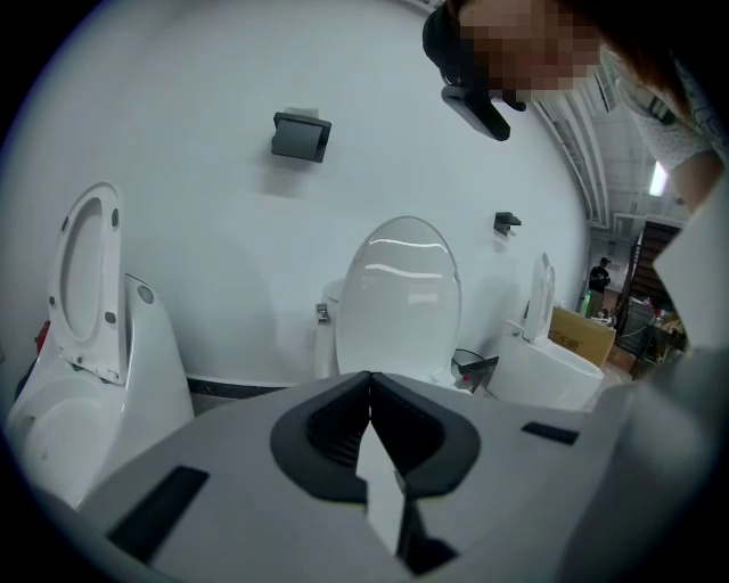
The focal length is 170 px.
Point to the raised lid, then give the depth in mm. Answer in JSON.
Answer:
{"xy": [402, 289], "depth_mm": 398}

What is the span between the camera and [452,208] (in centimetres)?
71.3

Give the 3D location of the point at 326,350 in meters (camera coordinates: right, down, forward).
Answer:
(-0.089, 0.134, 0.363)

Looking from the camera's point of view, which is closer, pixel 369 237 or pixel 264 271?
pixel 369 237

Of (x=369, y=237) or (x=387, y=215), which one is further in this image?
(x=387, y=215)

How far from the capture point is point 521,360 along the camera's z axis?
769 millimetres

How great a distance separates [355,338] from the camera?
36.7 cm

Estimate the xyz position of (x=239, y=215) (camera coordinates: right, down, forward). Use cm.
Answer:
(-41.9, -24.7, 46.9)

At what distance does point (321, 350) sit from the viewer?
1.237ft

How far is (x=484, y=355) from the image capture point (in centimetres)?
116.8

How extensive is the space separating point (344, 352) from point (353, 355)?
24 millimetres

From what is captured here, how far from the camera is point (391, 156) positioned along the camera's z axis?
1.851 feet

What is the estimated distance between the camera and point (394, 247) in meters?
0.38

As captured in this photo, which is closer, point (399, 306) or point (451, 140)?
point (399, 306)

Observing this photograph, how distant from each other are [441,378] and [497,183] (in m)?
1.09

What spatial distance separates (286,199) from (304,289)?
319 millimetres

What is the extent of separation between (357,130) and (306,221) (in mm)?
397

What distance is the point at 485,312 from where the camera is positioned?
100.7 cm
